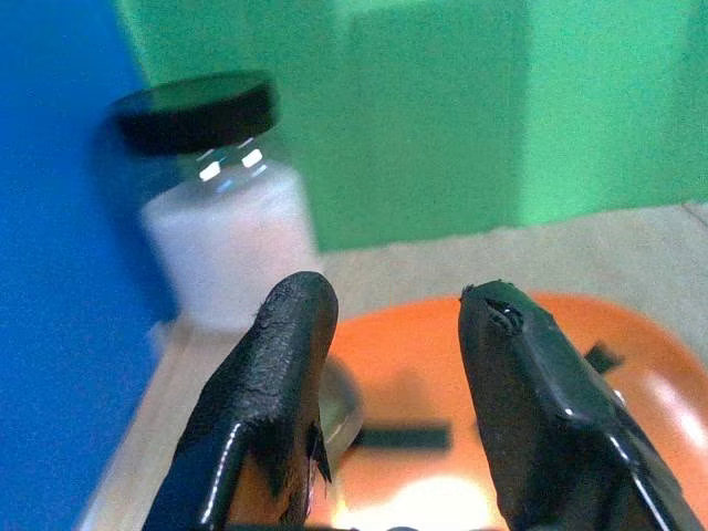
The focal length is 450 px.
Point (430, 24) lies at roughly 31 cm from the camera.
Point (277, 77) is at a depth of 32 cm.
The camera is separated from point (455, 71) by 33 cm.
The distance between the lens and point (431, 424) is 24 cm.
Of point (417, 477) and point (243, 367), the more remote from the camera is point (417, 477).
